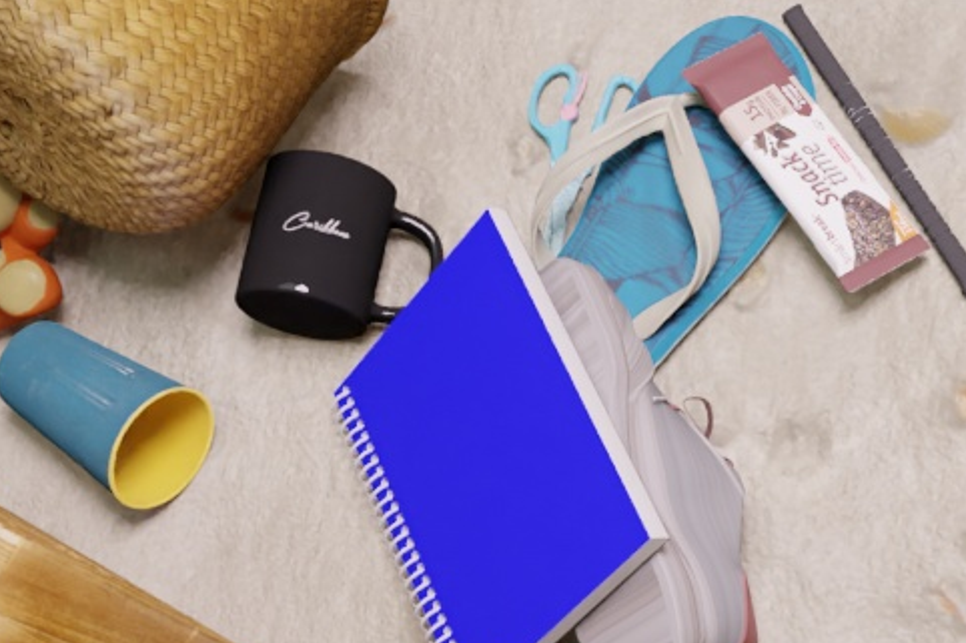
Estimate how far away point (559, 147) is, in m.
1.06
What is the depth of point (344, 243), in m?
1.03
